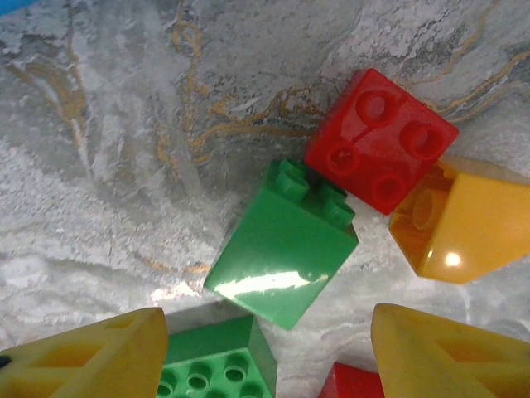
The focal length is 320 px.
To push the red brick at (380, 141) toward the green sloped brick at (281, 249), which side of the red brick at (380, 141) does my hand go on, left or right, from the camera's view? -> right
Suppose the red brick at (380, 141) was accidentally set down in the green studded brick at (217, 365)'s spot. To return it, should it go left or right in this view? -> right
